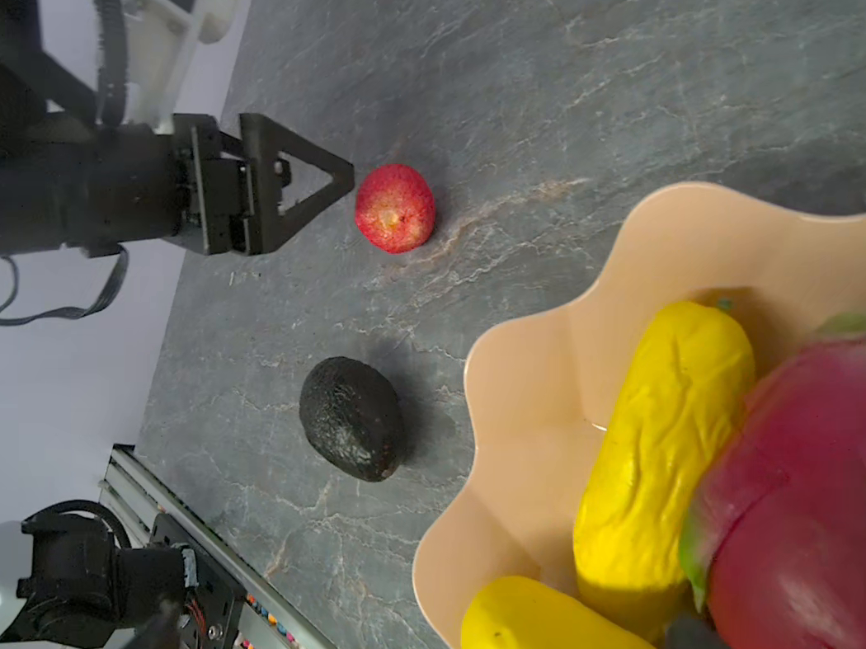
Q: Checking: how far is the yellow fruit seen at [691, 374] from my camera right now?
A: 188 millimeters
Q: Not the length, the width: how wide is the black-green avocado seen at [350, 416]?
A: 79 millimeters
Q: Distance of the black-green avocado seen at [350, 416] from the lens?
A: 337 millimeters
